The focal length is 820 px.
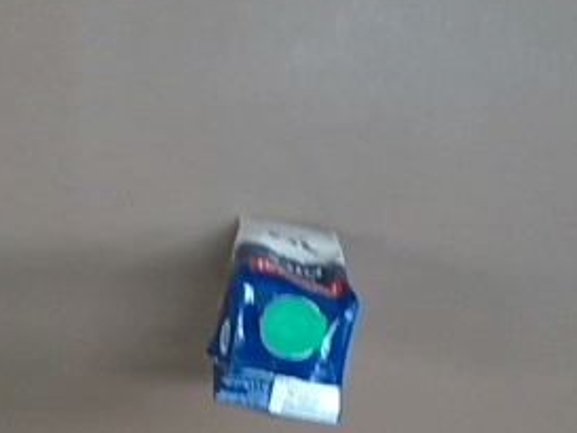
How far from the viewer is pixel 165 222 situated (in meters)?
0.63

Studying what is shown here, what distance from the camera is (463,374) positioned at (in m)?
0.66

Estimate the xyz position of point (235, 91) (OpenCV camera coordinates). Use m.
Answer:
(-0.041, -0.093, 0.622)

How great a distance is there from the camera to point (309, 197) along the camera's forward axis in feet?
2.08

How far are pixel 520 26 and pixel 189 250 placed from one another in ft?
0.98

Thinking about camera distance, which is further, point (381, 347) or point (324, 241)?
point (381, 347)

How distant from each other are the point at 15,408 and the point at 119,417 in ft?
0.28

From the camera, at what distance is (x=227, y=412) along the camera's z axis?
0.65 meters

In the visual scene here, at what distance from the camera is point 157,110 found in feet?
2.03

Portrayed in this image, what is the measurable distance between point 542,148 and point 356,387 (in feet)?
0.76

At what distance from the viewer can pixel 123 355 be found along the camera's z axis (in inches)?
25.06

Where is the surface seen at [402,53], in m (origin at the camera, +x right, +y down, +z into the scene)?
(0.084, -0.120, 0.628)

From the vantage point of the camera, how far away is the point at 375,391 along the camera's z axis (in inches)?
25.72

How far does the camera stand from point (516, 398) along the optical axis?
2.170 ft

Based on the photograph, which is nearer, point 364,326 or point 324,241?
point 324,241

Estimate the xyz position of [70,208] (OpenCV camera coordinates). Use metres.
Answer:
(-0.168, -0.006, 0.622)

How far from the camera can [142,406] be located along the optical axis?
642 millimetres

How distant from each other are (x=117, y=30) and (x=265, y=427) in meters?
0.33

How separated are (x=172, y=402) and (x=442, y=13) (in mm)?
363

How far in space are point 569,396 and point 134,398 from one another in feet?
1.14
